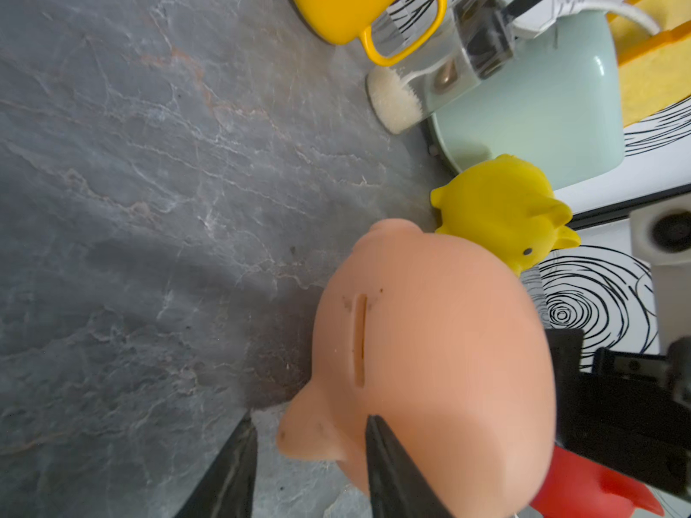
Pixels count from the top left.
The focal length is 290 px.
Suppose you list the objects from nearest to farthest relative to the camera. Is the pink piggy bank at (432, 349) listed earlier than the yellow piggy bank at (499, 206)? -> yes
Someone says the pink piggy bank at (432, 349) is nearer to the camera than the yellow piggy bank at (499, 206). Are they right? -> yes
